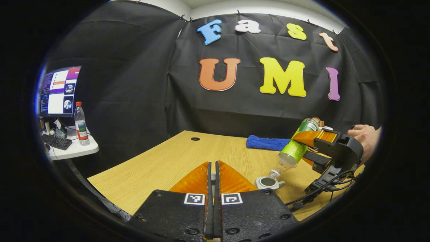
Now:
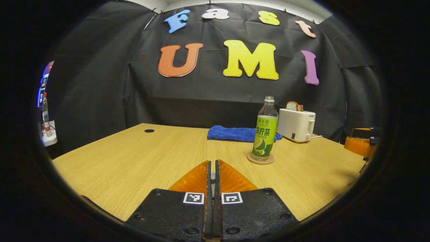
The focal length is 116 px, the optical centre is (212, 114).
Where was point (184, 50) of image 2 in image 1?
[223, 64]
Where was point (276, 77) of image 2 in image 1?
[304, 94]
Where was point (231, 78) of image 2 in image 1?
[267, 95]
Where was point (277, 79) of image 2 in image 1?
[305, 96]
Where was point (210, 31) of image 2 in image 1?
[245, 45]
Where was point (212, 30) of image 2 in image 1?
[247, 45]
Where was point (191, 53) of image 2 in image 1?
[230, 68]
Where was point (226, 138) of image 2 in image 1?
[262, 148]
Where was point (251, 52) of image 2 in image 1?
[284, 70]
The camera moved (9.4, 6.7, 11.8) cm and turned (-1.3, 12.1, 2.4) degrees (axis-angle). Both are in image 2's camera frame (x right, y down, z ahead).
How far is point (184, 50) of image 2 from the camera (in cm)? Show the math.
Match in image 1: (223, 64)
Lens distortion: too large to triangulate
Depth ~ 69.8 cm
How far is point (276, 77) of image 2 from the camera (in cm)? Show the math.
Match in image 1: (304, 94)
Lens distortion: too large to triangulate
Depth ~ 61.0 cm
